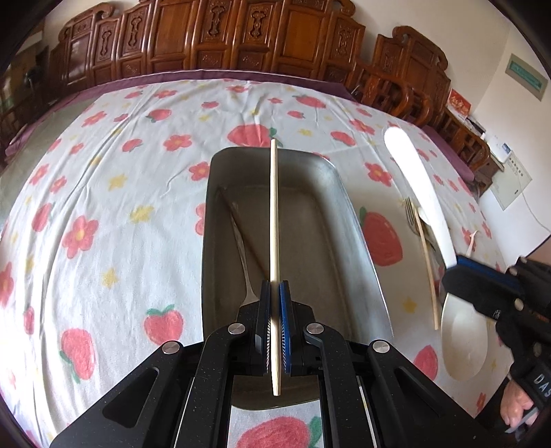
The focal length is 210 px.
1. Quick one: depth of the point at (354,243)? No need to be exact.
It's 167 millimetres away.
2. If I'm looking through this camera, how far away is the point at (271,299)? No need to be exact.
About 109 millimetres from the camera.
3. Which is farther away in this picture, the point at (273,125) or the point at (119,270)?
I think the point at (273,125).
